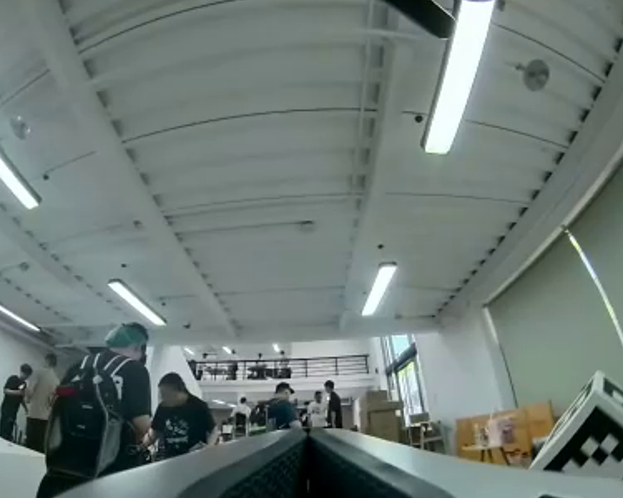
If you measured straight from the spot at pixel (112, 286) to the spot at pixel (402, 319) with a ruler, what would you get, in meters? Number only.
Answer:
4.48
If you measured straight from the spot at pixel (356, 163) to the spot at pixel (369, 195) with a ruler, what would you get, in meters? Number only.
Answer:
0.28
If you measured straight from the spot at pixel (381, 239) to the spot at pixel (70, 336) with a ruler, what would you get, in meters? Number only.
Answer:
5.84
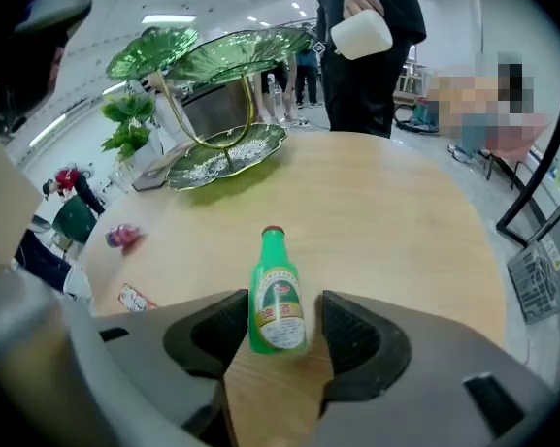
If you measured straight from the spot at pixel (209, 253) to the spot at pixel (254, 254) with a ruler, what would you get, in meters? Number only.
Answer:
0.06
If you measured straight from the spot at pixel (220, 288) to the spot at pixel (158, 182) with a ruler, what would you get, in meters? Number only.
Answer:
0.36
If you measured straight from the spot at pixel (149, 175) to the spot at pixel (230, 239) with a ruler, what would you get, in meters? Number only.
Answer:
0.38
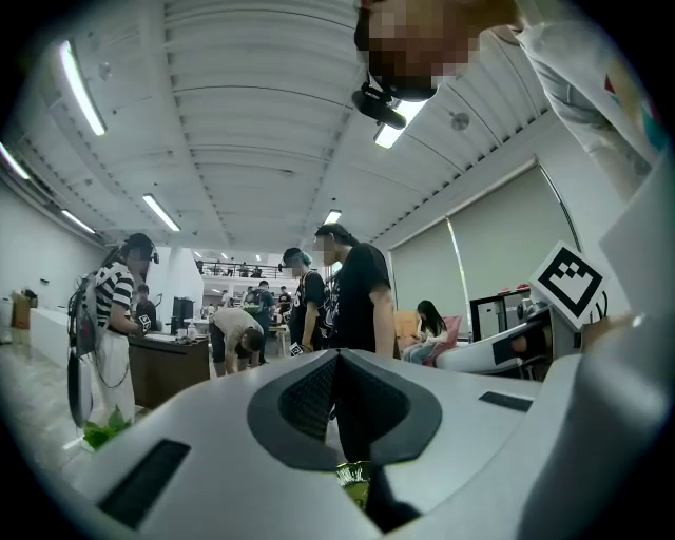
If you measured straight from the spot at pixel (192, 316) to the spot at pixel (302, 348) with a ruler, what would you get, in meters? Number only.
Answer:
5.41
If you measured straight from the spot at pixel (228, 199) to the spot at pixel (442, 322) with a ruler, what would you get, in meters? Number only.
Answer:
3.83
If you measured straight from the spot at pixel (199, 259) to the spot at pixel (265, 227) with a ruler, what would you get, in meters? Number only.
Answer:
2.85
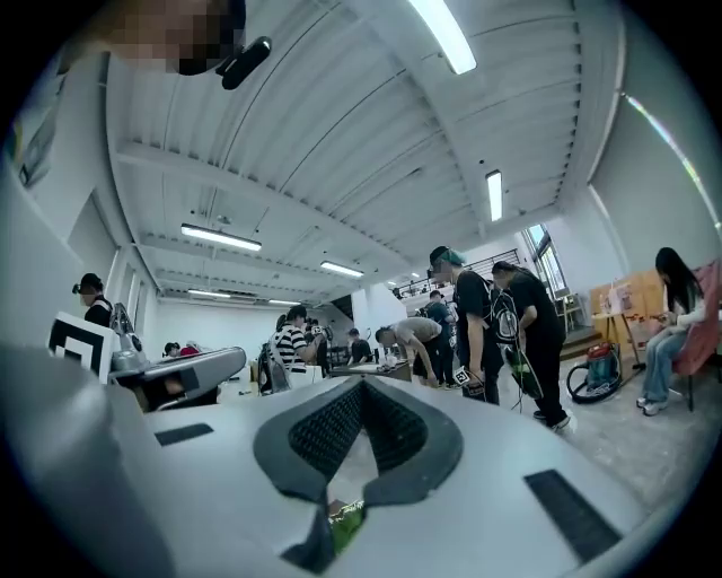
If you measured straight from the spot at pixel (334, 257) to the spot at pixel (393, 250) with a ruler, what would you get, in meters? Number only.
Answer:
1.34
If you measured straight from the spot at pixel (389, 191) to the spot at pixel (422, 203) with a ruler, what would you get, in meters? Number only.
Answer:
0.63
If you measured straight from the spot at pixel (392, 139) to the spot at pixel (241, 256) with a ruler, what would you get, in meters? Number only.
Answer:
3.32
